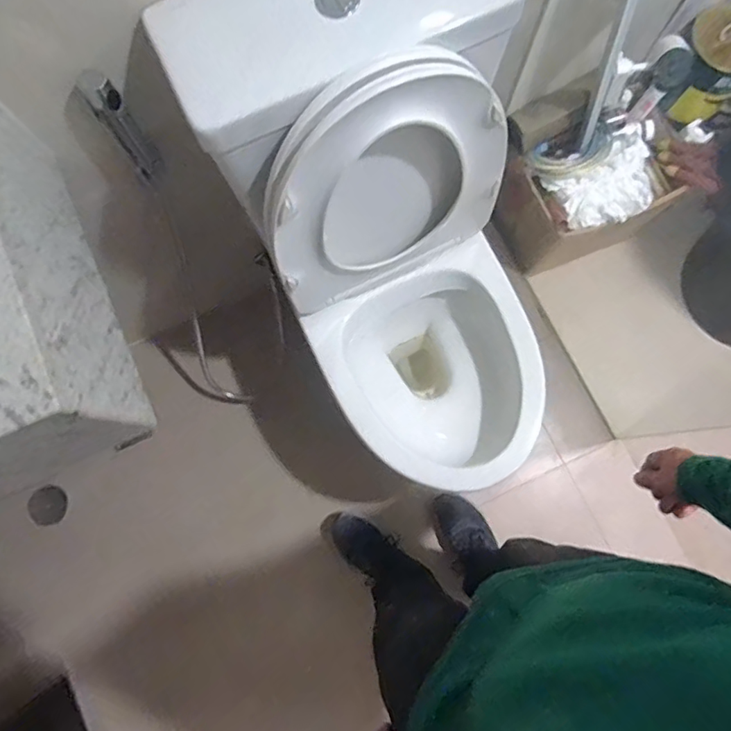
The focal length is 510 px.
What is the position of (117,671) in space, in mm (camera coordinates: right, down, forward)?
(-605, 746, 1240)

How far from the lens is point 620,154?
3.585 ft

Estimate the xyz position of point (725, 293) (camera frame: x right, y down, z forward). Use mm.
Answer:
(906, -182, 1278)

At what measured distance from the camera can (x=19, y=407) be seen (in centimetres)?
42.3

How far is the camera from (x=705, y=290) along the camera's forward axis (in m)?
1.304

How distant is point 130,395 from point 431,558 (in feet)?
2.905

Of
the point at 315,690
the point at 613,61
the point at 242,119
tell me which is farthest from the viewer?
the point at 315,690

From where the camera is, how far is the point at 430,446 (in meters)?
0.902

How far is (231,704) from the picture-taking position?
131.7 cm

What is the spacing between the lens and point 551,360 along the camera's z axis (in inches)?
52.48

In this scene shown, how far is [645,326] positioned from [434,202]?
907 mm

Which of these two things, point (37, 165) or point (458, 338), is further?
point (458, 338)

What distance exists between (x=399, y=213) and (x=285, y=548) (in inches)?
43.26

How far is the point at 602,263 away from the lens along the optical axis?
140.1 centimetres

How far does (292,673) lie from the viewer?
138.3 cm

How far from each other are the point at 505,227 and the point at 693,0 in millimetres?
592

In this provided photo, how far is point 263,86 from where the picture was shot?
54.1 cm

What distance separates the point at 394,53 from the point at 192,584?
4.546ft

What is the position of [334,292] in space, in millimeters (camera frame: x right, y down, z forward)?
(-54, -128, 891)

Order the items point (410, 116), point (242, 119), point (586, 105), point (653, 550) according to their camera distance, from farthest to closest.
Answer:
point (653, 550), point (586, 105), point (410, 116), point (242, 119)

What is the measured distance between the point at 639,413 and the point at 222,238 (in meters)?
1.109

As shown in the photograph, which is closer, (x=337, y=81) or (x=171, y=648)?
(x=337, y=81)
